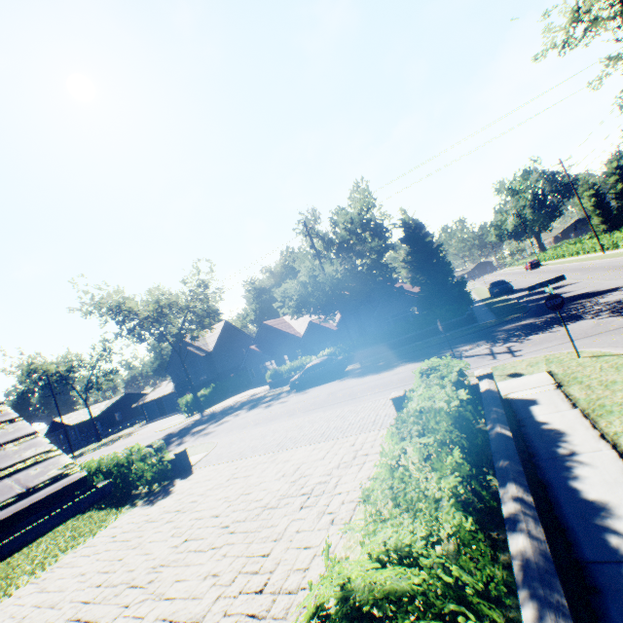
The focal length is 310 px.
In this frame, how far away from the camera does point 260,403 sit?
25406mm

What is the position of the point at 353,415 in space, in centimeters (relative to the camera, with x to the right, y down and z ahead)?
(169, 414, 1243)

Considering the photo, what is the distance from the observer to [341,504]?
677 centimetres

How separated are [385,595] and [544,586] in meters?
1.68

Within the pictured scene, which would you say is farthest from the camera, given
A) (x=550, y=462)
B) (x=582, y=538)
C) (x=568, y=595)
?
(x=550, y=462)

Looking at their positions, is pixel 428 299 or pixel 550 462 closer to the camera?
pixel 550 462

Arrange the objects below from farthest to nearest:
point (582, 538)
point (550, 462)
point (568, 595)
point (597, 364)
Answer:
1. point (597, 364)
2. point (550, 462)
3. point (582, 538)
4. point (568, 595)

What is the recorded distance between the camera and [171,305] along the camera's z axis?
39.3m

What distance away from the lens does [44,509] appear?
8.13 feet

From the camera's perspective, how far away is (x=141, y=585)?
6.70 metres

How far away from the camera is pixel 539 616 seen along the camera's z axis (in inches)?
99.7

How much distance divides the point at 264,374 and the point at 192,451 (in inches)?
1154

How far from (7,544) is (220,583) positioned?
511 cm

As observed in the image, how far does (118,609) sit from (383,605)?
278 inches

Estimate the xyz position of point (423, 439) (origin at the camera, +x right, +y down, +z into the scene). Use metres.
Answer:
(1.59, 1.82, 4.42)

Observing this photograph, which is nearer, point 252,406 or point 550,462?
point 550,462

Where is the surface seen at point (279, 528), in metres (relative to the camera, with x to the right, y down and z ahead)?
(-0.69, 4.73, 6.80)

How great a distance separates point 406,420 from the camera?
5.70 metres

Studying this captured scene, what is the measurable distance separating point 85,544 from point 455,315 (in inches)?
941

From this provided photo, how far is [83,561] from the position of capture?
9031 mm

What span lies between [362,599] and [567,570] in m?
2.97

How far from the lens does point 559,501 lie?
451 centimetres
